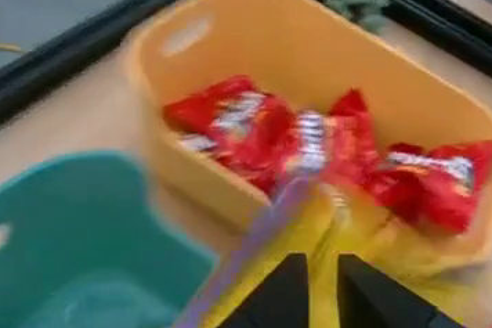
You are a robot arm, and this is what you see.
Say whether the arm needs to shift left or right to align with the orange bin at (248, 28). Left.
How far away along the pointing direction is the orange bin from the gripper fingertips? No need to be exact. 0.23 metres.
in gripper frame, up/down to the orange bin? No need to be exact. Up: 0.06 metres.
